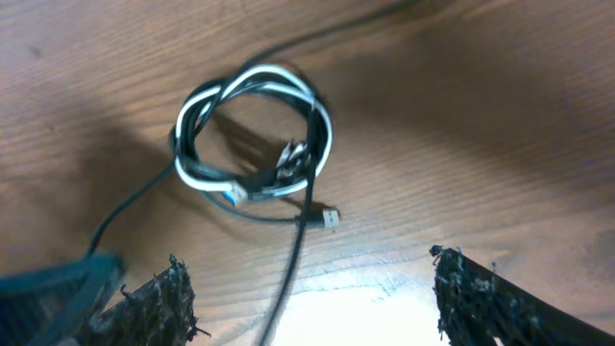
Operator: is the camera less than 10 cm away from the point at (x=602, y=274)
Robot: No.
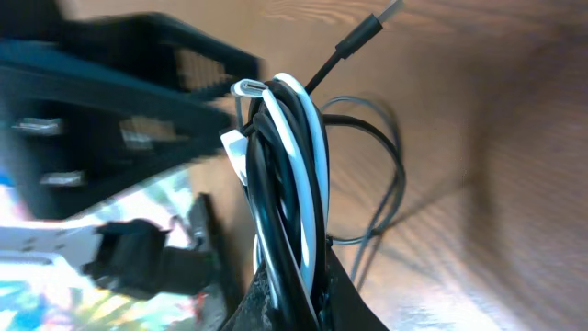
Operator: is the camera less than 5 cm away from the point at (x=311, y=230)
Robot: No.
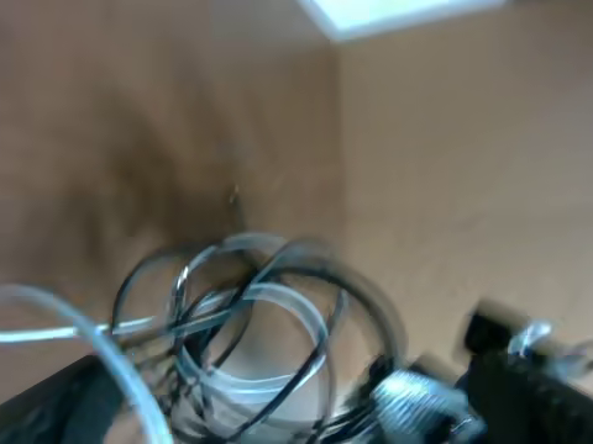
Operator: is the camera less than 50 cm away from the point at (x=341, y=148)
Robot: No.
